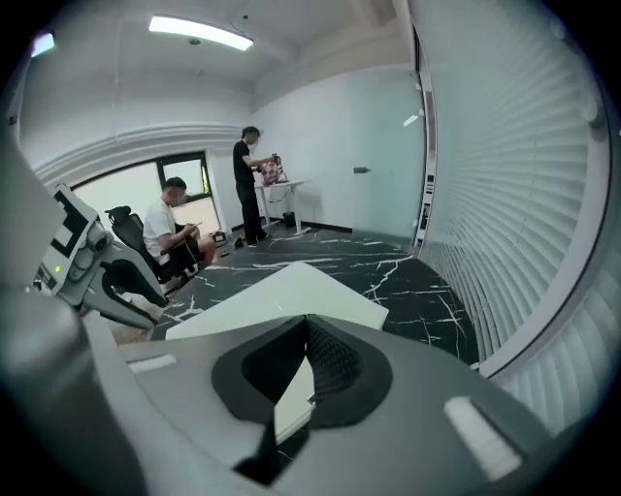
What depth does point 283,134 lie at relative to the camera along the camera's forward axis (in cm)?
222.4

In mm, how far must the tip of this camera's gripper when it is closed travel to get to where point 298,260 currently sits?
369

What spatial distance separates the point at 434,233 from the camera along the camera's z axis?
76.6 centimetres

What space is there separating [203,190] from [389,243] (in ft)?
11.350

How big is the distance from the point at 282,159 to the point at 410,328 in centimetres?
289.4

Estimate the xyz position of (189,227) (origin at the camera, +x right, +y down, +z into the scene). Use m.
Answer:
(-1.052, -0.150, 1.103)

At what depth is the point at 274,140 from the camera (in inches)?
94.15

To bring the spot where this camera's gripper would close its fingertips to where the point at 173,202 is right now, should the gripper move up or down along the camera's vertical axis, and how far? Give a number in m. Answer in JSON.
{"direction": "up", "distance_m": 0.408}

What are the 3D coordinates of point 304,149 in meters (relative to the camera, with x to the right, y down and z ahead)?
(-0.059, -1.534, 2.151)

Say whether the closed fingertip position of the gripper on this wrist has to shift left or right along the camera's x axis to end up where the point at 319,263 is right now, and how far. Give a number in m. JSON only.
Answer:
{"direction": "right", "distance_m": 0.043}

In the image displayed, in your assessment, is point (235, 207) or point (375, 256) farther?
point (235, 207)

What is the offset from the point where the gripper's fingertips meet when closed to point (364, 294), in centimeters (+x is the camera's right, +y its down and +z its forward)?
(13.4, 6.0, 20.4)

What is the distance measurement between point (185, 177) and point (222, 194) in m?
0.784

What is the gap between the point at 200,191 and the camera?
2449 millimetres

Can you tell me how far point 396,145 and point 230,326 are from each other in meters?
2.101

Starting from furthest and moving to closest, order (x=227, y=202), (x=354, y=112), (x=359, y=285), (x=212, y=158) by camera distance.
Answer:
(x=227, y=202) → (x=212, y=158) → (x=354, y=112) → (x=359, y=285)

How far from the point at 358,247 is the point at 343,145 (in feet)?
6.269

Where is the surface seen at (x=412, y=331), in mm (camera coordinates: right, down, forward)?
(187, 157, 206)

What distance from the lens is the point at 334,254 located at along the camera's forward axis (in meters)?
0.485

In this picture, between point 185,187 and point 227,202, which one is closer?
point 185,187

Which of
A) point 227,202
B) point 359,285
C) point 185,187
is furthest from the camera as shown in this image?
point 227,202

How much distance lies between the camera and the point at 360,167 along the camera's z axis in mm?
1706

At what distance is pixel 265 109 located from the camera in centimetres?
218.9

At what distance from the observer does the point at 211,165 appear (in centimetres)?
224.6

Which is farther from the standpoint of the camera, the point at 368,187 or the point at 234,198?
the point at 234,198

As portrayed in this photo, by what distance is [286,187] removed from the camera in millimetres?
2699

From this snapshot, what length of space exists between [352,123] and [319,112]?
615mm
